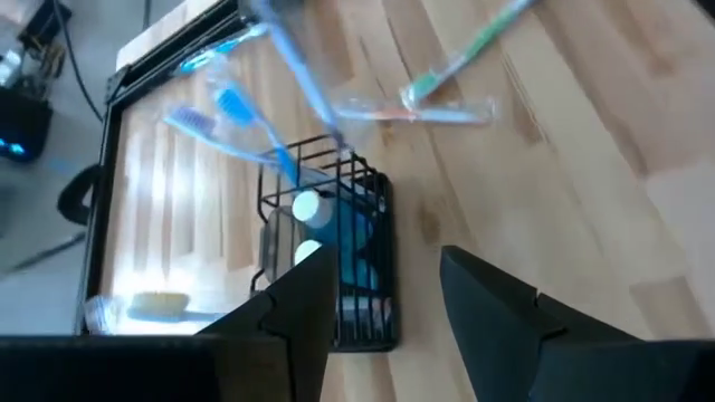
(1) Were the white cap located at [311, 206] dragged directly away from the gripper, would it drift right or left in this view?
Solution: Left.
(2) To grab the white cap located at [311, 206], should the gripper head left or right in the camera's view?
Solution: Left.
